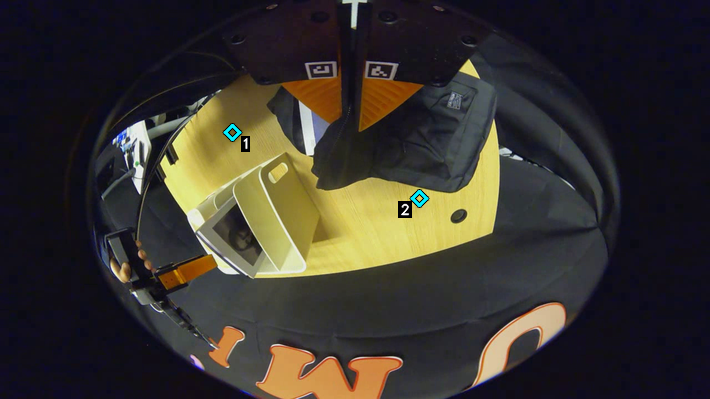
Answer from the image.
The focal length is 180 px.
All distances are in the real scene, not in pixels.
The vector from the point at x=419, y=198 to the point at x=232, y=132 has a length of 57.8 cm.
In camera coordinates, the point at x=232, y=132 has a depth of 38.7 cm.
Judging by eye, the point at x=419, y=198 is 47.1 cm from the camera.
